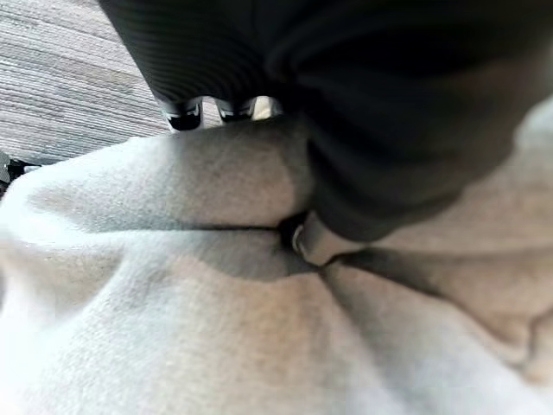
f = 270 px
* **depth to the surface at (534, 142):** 0.076 m.
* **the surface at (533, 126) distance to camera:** 0.075 m.
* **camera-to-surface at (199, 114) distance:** 0.109 m.
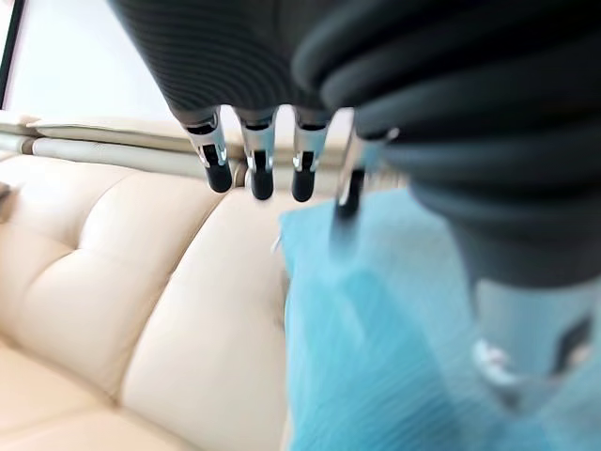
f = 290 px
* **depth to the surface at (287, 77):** 0.065 m.
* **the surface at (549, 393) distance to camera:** 0.117 m.
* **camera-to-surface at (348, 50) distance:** 0.048 m.
